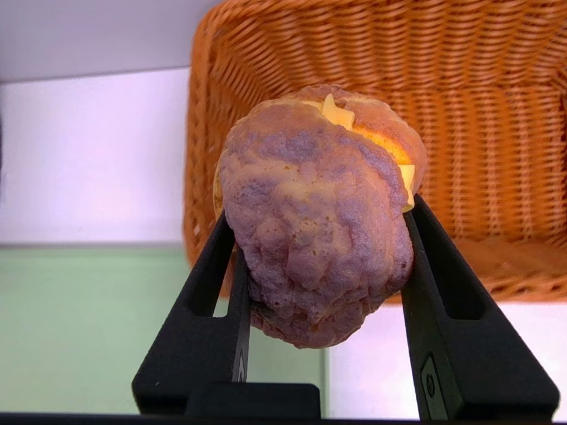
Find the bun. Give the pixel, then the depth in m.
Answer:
(320, 219), 0.095 m

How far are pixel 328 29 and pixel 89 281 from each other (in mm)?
288

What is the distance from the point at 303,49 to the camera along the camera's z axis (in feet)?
0.928

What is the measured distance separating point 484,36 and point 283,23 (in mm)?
137

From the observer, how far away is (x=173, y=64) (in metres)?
0.352

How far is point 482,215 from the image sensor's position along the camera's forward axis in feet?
0.940

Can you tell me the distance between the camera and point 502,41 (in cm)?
26.2

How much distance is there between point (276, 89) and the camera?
31.6 cm

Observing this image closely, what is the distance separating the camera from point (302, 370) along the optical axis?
301 mm

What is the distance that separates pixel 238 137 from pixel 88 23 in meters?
0.259

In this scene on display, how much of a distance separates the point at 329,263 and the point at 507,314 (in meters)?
0.255

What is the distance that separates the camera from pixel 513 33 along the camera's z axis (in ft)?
0.837

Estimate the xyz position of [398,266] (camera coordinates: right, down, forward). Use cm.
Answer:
(3.0, 1.4, 10.1)

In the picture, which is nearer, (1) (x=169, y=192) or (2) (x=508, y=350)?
(2) (x=508, y=350)

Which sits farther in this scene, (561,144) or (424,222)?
(561,144)

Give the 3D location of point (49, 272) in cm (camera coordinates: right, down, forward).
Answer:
(-21.3, 5.5, 34.9)

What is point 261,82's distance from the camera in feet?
0.994

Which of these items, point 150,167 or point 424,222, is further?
point 150,167

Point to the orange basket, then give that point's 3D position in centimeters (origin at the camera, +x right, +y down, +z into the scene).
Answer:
(497, 148), at (16.4, -4.9, 29.2)
